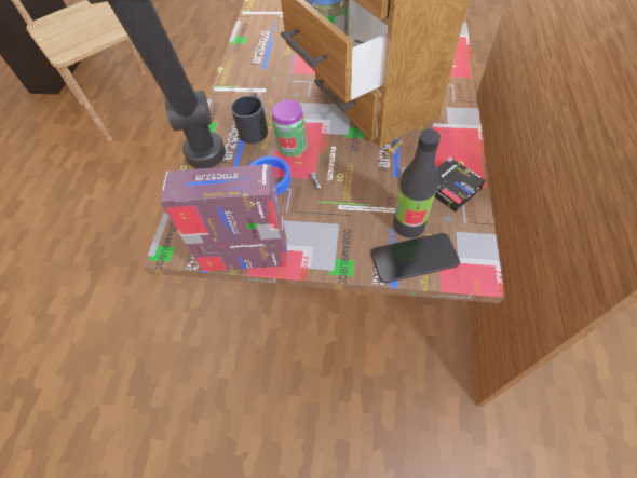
The distance from the camera to the jar at 289,127 is 32.9 inches.
Measured from the camera, the spot at 389,281 is 28.9 inches away.
From the lens, the bottle at 418,188 is about 26.2 inches away.
The actual distance between the jar at 289,127 and the phone at 415,258 is close to 14.0 inches.
In this image, the depth of the phone at 415,258 is roughly 29.7 inches.
In this image, the depth of the spot at 207,144 is roughly 34.4 inches.
The vector from the bottle at 418,188 to the mug at 249,124 has a length of 16.3 inches.
